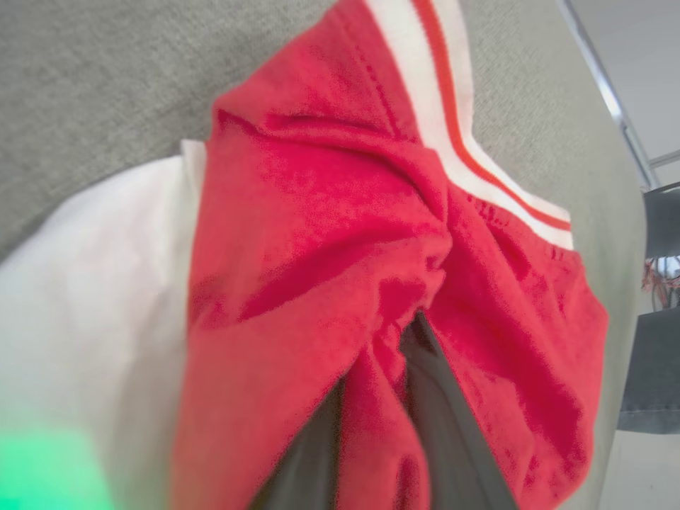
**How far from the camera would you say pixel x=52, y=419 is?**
Roughly 7.2 cm

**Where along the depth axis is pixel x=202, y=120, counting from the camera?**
Roughly 9.1 cm

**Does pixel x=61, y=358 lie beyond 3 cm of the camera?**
Yes

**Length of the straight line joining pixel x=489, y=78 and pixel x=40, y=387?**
Roughly 19.9 cm

